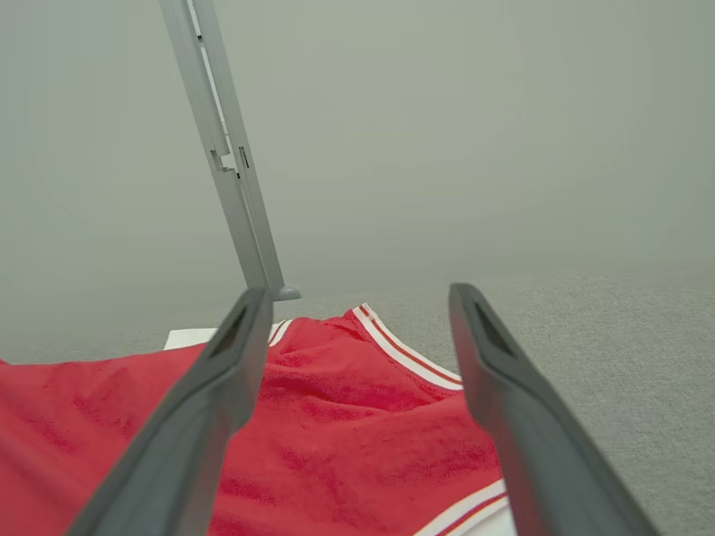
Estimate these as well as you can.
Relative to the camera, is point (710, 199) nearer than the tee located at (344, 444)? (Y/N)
N

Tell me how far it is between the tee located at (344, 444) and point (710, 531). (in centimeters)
18.3

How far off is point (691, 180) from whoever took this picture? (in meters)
0.677

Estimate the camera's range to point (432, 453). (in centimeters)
24.8

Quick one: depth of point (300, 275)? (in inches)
31.7

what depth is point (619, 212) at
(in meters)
0.707

